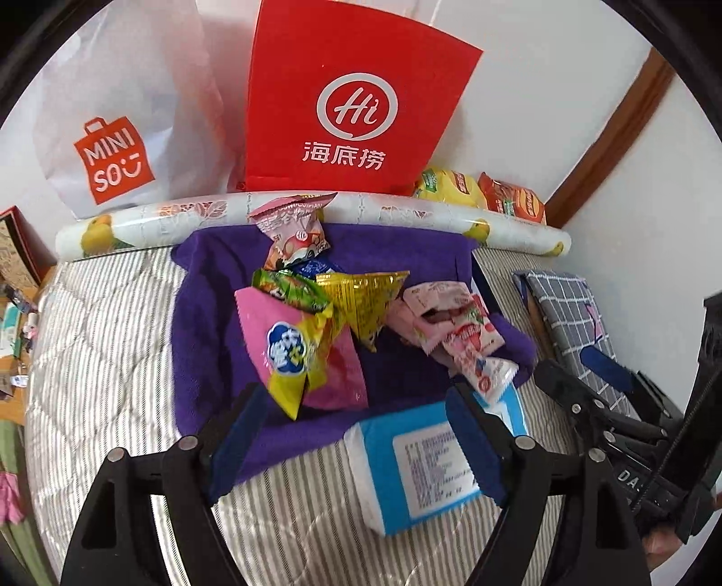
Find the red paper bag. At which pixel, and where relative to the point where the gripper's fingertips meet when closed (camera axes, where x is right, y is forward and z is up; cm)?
(357, 104), offset (0.2, 9.3, 24.7)

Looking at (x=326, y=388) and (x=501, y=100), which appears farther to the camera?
(x=501, y=100)

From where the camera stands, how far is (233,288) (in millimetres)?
253

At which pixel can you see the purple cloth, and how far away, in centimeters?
(217, 325), 22.1 centimeters

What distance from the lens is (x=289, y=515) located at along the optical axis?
6.90 inches

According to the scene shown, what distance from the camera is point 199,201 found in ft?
0.78

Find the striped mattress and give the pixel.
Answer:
[104, 334]

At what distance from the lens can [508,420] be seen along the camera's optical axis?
202 mm

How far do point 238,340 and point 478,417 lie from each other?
21.0 cm

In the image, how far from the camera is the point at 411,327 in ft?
0.83

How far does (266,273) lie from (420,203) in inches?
8.36

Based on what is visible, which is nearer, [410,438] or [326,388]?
[410,438]

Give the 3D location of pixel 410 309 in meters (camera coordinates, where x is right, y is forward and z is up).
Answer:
(0.055, 0.277, 0.004)

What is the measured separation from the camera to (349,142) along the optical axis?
0.875ft

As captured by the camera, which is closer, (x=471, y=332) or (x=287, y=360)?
(x=287, y=360)

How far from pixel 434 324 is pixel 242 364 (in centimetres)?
18.0

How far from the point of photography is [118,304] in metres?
0.22

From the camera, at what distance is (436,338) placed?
24.5 centimetres

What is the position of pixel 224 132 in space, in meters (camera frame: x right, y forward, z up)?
(-0.152, 0.243, 0.209)

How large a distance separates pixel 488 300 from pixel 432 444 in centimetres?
21.0

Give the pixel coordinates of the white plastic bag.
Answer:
(122, 113)
